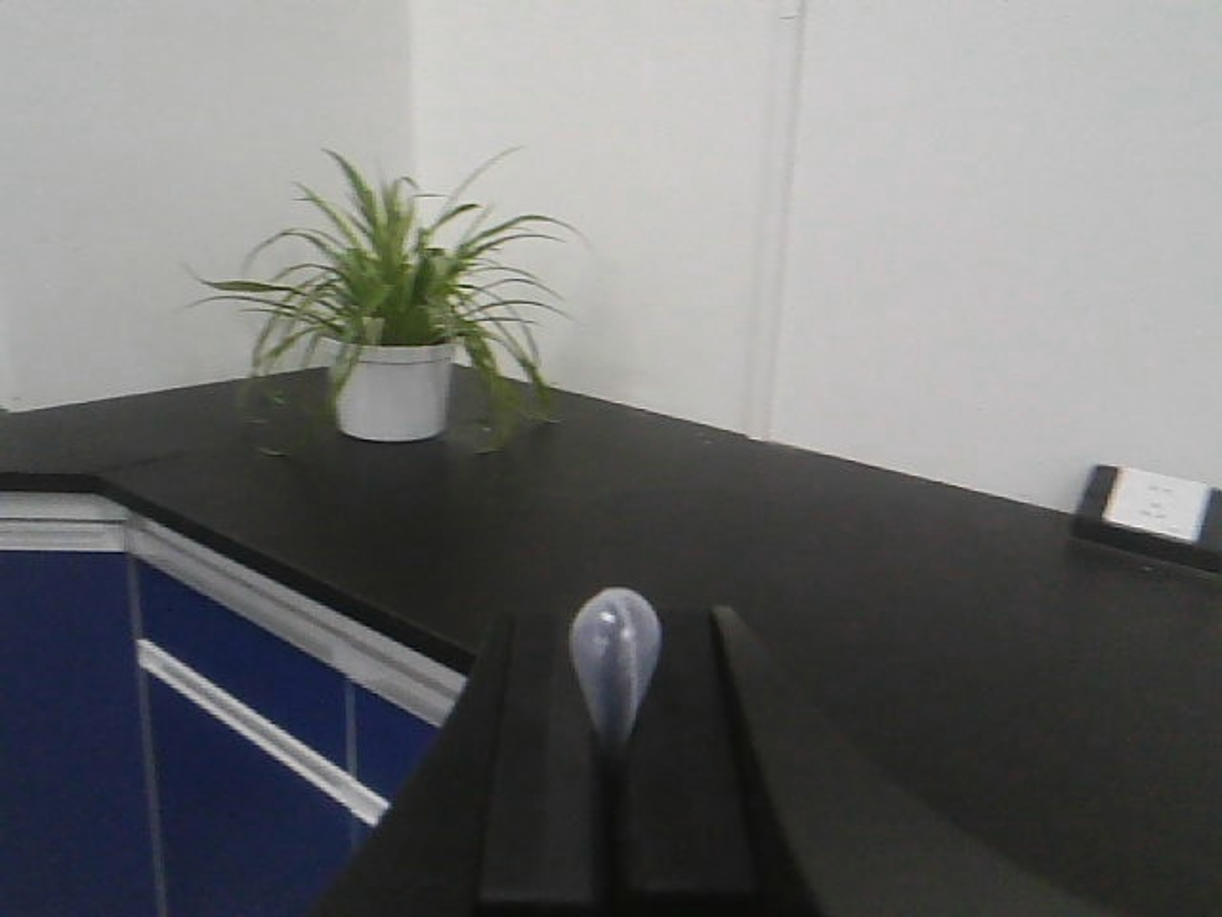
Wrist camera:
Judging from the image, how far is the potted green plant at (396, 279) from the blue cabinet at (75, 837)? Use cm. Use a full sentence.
distance from the potted green plant at (396, 279) to the blue cabinet at (75, 837) is roughly 76.8 centimeters
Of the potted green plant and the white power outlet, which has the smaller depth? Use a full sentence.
Between the potted green plant and the white power outlet, the one closer to the camera is the white power outlet.
